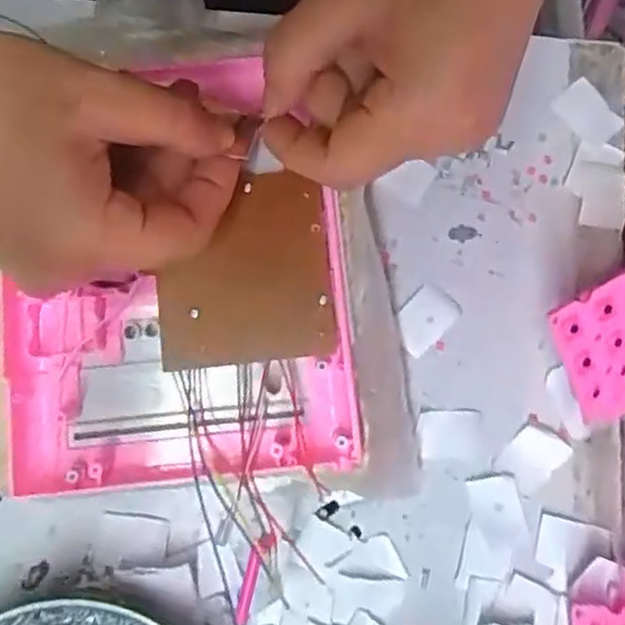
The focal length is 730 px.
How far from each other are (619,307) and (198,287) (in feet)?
0.51

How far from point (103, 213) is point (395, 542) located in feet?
0.64

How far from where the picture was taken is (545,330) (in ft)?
1.09

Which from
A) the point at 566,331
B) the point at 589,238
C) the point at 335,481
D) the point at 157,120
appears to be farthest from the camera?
the point at 589,238

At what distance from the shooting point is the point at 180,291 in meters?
0.29

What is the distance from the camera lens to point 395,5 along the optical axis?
0.21 metres

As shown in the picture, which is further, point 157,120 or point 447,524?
point 447,524

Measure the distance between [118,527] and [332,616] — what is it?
96mm

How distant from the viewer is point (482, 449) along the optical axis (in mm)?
331

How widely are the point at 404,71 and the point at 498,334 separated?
151mm

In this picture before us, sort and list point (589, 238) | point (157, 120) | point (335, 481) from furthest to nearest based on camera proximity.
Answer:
point (589, 238), point (335, 481), point (157, 120)

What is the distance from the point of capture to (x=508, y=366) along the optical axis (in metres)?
0.33

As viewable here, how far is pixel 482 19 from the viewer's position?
22.0 cm

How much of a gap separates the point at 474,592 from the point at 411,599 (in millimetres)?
26

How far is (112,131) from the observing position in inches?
8.73

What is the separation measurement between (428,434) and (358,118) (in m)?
0.15

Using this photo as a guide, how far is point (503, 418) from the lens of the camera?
332 mm

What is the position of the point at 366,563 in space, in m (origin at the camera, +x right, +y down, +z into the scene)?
(0.022, 0.101, 0.328)

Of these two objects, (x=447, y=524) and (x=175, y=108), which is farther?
(x=447, y=524)

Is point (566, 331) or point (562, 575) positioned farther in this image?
point (562, 575)

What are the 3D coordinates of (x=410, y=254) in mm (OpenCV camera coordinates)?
(44, -28, 330)

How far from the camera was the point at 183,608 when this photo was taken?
32.3 centimetres

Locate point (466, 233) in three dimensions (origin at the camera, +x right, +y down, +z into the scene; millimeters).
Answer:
(69, -37, 330)
